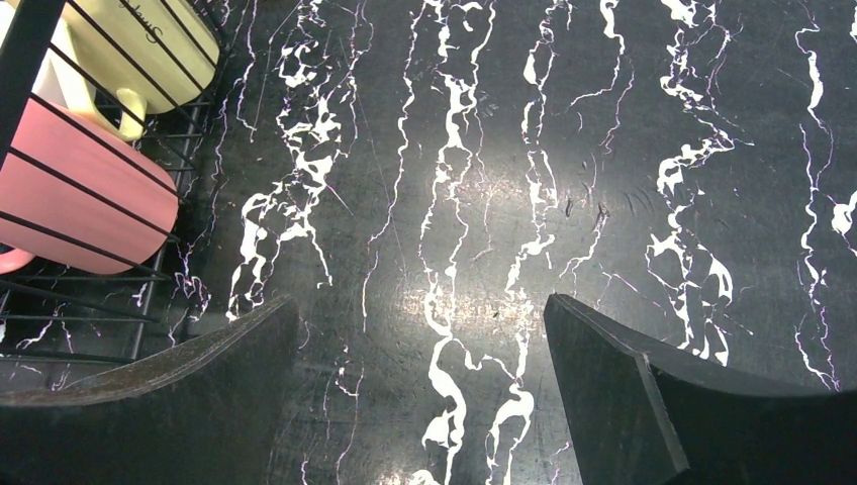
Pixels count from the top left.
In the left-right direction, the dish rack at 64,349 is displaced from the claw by 0.244 m left.
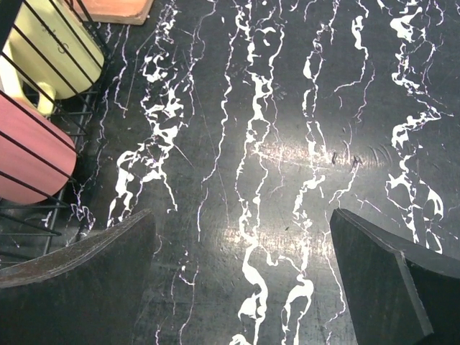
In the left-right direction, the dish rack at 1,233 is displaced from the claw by 0.248 m left.
